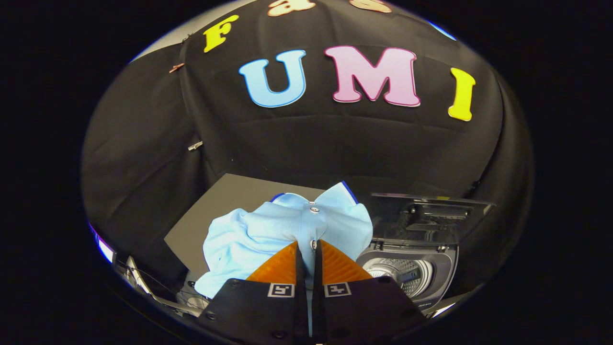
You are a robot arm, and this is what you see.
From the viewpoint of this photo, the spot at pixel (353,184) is 36 inches away.
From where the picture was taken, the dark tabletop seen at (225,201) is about 15 inches away.
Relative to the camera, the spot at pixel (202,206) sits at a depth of 15 inches.
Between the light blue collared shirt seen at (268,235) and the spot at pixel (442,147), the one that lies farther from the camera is the spot at pixel (442,147).
